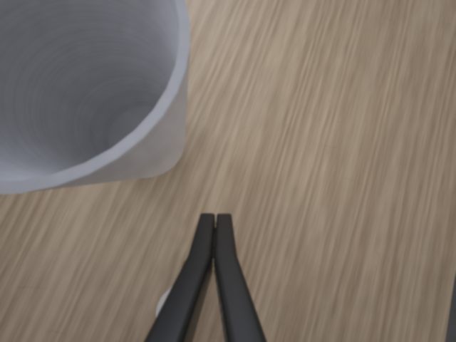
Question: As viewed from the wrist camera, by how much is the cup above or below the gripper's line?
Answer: Up: 61 mm.

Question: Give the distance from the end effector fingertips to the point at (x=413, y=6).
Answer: Approximately 316 mm.

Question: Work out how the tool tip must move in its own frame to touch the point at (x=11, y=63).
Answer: Left: 86 mm, up: 76 mm and forward: 17 mm.

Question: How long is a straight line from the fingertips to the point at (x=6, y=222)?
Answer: Approximately 159 mm.

